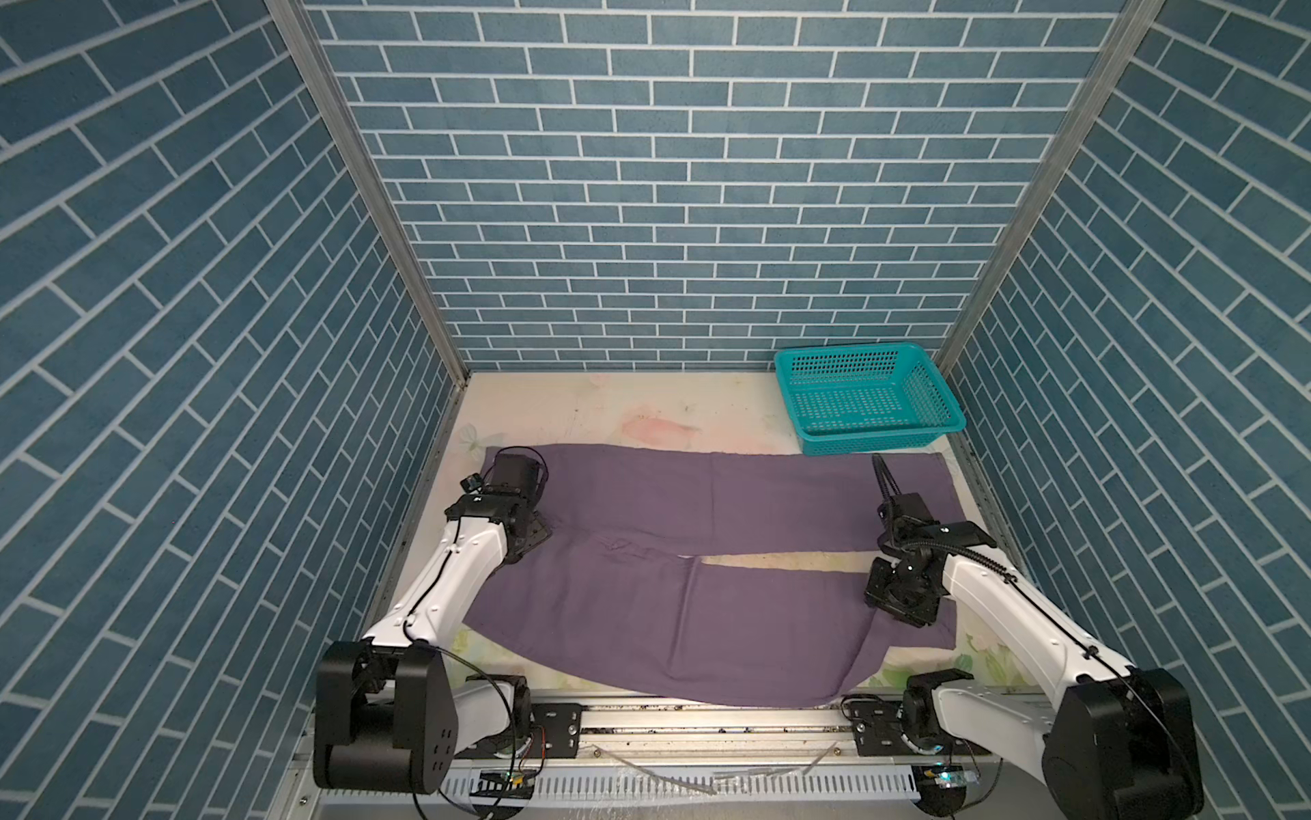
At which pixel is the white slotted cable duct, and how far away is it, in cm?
(827, 784), 71.3 cm
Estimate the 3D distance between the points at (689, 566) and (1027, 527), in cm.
66.0
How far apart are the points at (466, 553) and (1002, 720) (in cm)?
60.0
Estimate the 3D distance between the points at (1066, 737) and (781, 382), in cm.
75.4
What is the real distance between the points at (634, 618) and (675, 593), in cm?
8.1
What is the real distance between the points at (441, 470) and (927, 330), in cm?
113.8
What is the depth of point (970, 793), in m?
0.71
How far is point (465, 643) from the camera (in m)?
0.84
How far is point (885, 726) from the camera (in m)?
0.75
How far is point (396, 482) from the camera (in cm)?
99.7
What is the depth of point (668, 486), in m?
1.03
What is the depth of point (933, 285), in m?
1.08
